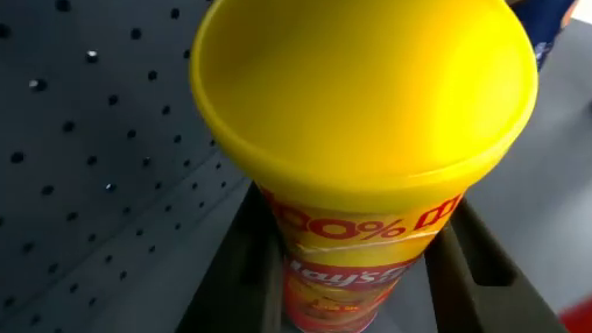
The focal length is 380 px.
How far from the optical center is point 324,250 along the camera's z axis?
8.0 centimetres

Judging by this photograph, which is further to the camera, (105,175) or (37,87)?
(105,175)

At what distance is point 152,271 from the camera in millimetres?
292

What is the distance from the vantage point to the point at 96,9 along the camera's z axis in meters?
0.205

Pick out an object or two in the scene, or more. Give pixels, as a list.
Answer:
- red chip can (352, 143)

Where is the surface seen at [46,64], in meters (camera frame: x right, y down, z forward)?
(-0.124, -0.050, 0.198)

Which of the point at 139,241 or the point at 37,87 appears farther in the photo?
the point at 139,241

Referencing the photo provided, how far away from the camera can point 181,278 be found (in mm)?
286

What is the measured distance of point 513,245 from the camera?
0.278 m

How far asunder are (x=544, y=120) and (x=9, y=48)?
43.0 centimetres

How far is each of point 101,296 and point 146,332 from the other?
0.045 metres

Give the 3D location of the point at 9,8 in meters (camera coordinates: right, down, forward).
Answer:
(-0.126, -0.070, 0.179)

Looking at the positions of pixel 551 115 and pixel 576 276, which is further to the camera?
pixel 551 115

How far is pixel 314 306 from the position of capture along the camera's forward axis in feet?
0.410

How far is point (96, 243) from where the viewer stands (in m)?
0.260

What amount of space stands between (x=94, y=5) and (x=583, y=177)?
38.9cm

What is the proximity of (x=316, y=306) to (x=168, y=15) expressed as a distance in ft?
0.644

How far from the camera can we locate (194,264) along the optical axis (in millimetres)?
293
